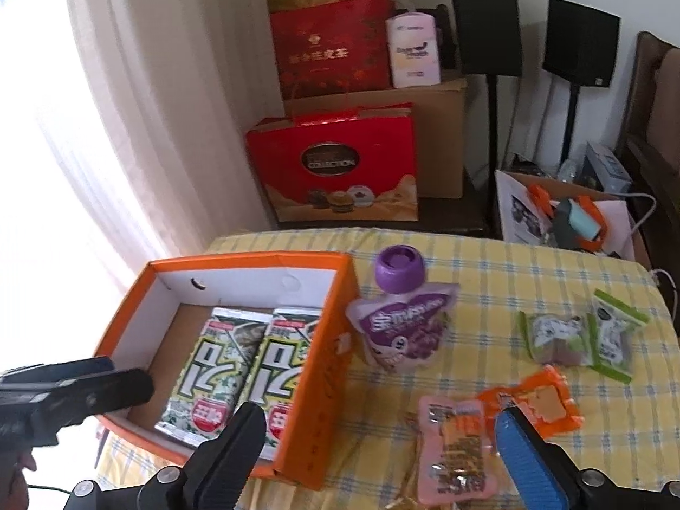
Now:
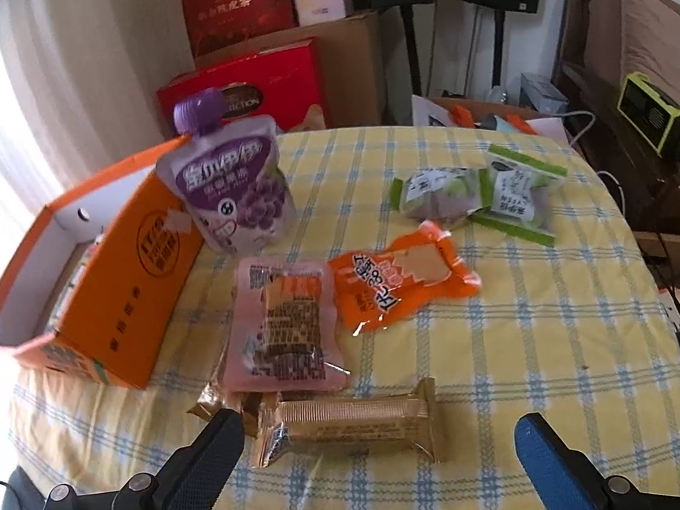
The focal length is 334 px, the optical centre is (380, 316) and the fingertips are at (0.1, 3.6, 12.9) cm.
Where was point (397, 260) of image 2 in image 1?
[532, 402]
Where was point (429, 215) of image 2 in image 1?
[551, 360]
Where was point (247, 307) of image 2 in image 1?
[429, 439]
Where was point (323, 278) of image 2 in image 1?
[481, 415]
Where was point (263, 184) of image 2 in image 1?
[432, 326]
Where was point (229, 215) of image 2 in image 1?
[400, 349]
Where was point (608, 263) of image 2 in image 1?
[664, 397]
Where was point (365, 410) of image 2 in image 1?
out of view
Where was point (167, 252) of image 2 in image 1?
[337, 373]
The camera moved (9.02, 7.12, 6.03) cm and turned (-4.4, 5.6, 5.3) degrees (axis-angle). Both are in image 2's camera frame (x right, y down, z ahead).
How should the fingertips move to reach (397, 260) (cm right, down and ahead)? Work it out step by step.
Match in image 1: (532, 402)
Lens distortion: too large to triangulate
Depth ≈ 19.3 cm
Right of the camera = (x - centre x) · depth / focal length = (397 - 380) · 19.3 / 334 = 1.0 cm
Down from the camera = (y - centre y) · depth / focal length = (260 - 316) · 19.3 / 334 = -3.2 cm
From the fingertips = (right, down, depth) - fingertips = (1.0, -3.2, 19.3) - (0.1, 3.6, 12.9) = (0.9, -6.8, 6.4) cm
Between the fingers? no
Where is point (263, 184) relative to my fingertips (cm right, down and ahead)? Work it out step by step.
Match in image 1: (432, 326)
Lens distortion: too large to triangulate
Depth ≈ 19.5 cm
Right of the camera ≈ -7.6 cm
Down from the camera ≈ -8.6 cm
From the fingertips = (right, down, depth) - fingertips = (-7.6, -8.6, 19.5) - (0.1, 3.6, 12.9) = (-7.7, -12.2, 6.6) cm
Between the fingers? no
